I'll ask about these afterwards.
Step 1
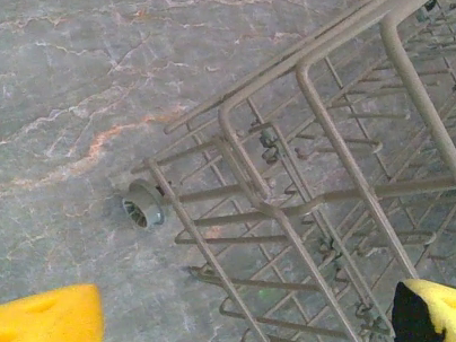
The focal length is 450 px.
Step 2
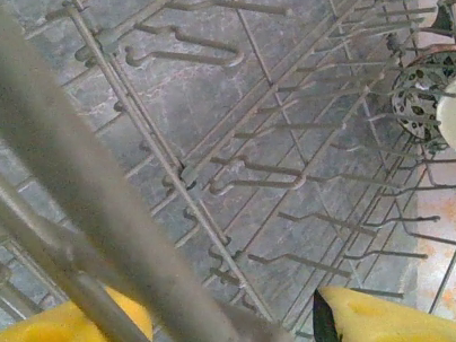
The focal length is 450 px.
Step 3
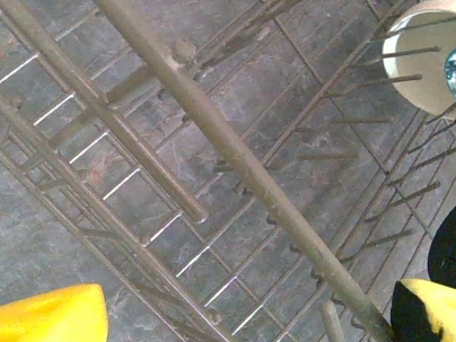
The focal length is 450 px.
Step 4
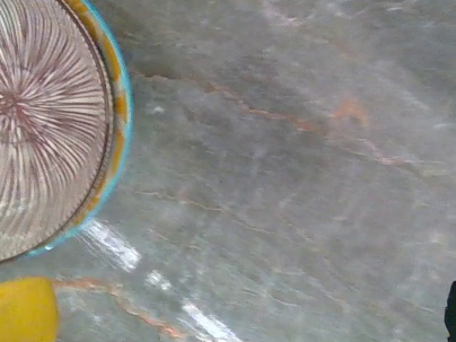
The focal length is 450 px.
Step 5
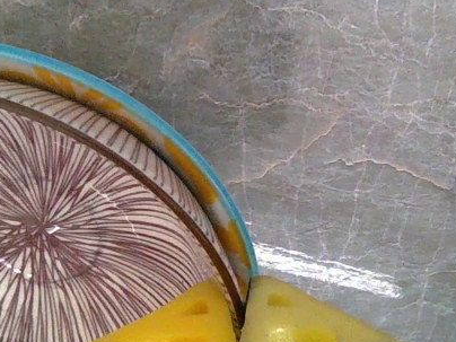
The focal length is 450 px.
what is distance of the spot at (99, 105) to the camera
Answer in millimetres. 86 millimetres
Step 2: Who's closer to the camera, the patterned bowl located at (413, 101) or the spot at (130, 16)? the spot at (130, 16)
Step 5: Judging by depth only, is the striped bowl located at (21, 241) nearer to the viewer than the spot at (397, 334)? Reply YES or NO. YES
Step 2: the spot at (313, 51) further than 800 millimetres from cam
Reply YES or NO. NO
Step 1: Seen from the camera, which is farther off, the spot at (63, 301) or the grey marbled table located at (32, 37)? the grey marbled table located at (32, 37)
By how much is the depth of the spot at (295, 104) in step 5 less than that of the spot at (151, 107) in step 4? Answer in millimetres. 82 millimetres
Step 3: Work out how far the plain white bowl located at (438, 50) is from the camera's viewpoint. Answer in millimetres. 376 millimetres
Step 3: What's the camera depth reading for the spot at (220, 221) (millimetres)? 350 millimetres
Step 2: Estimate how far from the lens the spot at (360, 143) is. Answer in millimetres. 513 millimetres
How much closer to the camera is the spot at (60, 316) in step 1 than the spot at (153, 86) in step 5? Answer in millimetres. 56 millimetres
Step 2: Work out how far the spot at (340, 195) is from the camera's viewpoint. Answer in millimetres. 494 millimetres
